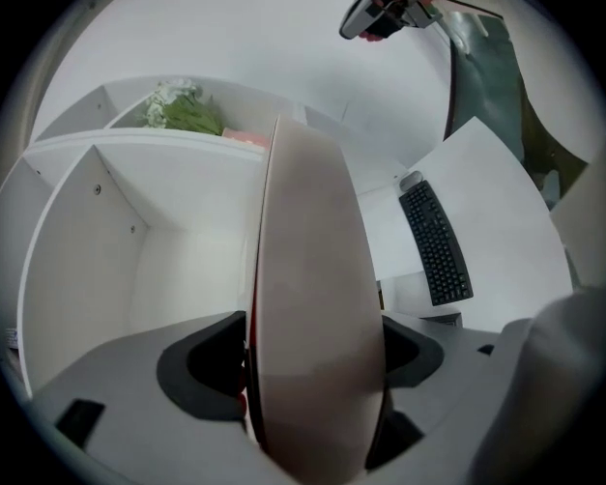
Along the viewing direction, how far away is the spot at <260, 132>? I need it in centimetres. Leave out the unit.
35.4
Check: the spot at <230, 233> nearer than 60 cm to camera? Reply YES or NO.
YES
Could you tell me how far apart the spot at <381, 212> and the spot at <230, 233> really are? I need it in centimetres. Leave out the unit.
56.2
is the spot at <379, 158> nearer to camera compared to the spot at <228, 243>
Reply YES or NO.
NO
